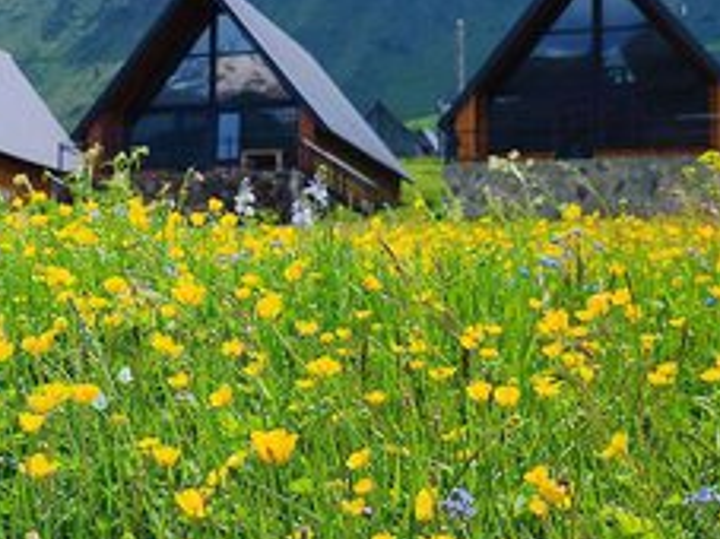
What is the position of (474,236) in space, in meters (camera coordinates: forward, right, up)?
(7.63, 0.58, 0.17)

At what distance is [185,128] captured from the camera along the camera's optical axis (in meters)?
35.6

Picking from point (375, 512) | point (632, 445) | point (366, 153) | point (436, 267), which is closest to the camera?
point (375, 512)

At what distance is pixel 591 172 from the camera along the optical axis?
3024 centimetres

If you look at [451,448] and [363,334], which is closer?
[451,448]

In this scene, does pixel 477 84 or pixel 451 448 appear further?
pixel 477 84

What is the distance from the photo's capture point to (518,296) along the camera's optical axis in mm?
5347

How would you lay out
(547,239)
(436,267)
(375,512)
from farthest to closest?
(547,239) > (436,267) > (375,512)

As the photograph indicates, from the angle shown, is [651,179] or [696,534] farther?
[651,179]

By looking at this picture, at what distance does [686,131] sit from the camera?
34.9 m

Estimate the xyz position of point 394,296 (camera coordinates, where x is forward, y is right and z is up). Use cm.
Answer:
(524, 12, -10)

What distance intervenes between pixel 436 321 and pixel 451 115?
103 feet

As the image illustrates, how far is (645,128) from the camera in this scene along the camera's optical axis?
3497 centimetres

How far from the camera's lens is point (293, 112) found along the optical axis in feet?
116

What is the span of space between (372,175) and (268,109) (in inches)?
223

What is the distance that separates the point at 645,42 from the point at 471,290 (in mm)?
30360

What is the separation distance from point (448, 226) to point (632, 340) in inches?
143

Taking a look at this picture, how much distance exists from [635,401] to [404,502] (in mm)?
1021

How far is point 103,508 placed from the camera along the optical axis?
134 inches

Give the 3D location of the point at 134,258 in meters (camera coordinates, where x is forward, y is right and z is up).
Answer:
(5.91, -0.94, 0.05)

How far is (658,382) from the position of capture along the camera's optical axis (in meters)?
3.68

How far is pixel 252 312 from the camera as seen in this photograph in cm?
478

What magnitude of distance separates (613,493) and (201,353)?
1.35 m
